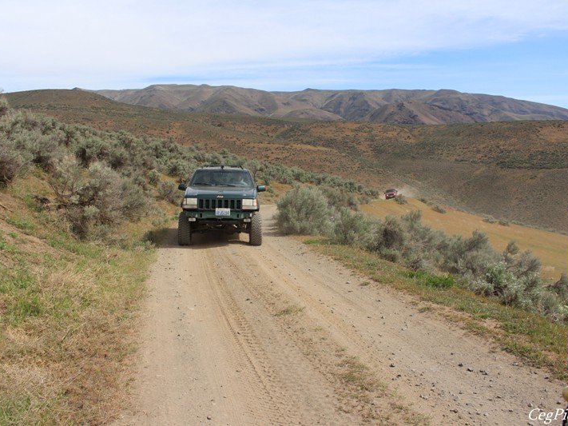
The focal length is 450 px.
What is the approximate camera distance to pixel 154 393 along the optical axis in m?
4.18

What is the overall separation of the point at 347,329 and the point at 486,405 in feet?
7.15

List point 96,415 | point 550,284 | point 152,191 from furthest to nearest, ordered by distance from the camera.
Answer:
point 152,191 > point 550,284 > point 96,415

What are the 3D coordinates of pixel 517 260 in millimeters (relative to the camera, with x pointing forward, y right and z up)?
(19458, 10222, -2066)

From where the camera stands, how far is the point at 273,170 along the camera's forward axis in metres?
35.4

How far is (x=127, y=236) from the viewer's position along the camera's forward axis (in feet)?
35.3

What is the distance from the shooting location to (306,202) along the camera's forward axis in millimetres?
14962

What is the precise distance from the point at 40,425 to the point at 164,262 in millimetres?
6470

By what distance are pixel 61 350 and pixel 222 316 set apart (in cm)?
227

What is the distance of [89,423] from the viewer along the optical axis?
3612mm

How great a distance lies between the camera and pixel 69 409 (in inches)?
145

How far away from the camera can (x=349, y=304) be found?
7052 mm

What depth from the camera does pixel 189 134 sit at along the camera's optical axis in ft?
207

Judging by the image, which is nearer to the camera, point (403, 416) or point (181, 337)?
point (403, 416)

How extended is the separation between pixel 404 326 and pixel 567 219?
50.3 m

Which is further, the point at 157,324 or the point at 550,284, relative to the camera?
the point at 550,284

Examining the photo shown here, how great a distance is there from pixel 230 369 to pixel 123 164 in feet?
46.0

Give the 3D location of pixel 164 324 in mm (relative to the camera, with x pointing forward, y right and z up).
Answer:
(6011, -1574, -1471)

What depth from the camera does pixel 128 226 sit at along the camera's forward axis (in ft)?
41.1

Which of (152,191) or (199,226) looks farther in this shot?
(152,191)

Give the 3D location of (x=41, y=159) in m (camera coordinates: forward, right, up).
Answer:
(11.99, -6.36, 1.40)

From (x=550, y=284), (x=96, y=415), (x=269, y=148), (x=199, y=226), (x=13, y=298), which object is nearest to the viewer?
(x=96, y=415)

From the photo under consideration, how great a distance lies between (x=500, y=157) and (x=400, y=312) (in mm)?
73005
